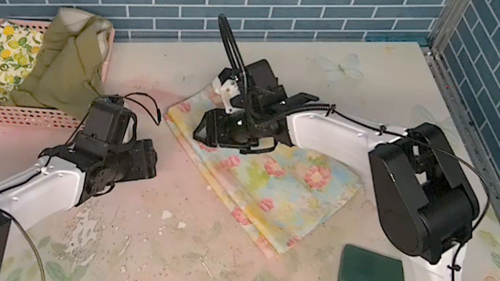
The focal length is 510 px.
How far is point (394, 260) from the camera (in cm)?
88.9
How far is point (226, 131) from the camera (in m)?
0.908
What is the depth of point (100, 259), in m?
0.899
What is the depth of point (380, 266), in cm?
87.6
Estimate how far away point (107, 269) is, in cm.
88.7
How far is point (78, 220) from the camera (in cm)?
94.3
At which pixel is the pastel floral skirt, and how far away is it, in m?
(284, 192), 0.966 m
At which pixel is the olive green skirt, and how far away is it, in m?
(68, 71), 1.075 m
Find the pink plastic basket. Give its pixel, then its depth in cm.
(29, 71), 114.9 cm
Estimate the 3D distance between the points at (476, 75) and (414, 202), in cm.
72.9
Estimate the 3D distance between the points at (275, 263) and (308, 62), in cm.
50.7
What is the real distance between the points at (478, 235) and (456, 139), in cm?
21.9
